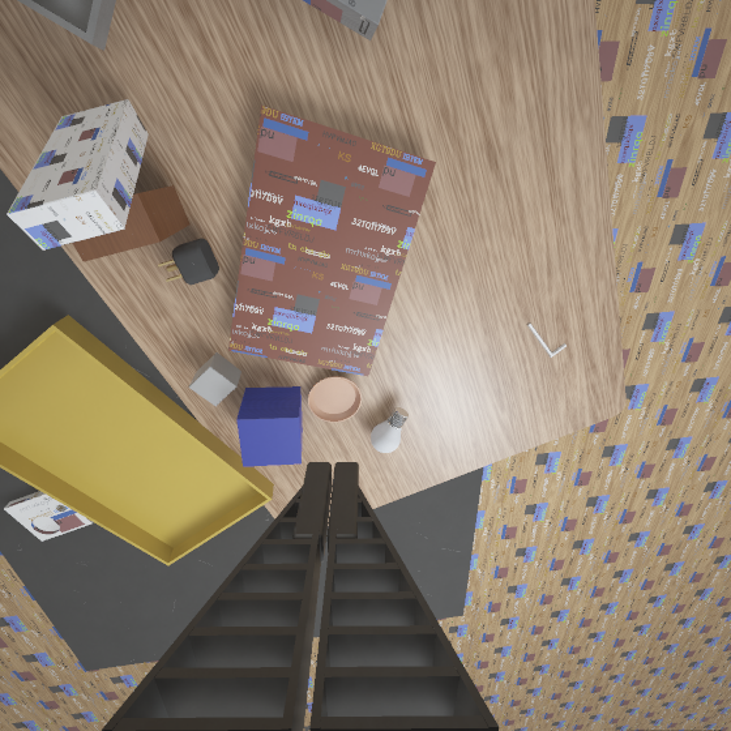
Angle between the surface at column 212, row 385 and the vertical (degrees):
90
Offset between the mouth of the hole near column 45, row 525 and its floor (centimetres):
0.4
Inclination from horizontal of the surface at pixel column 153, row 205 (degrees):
90
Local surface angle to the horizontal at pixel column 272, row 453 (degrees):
0
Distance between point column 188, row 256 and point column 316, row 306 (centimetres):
10.7
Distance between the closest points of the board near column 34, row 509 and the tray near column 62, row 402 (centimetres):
0.6
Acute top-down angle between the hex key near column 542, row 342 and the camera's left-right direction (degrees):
48
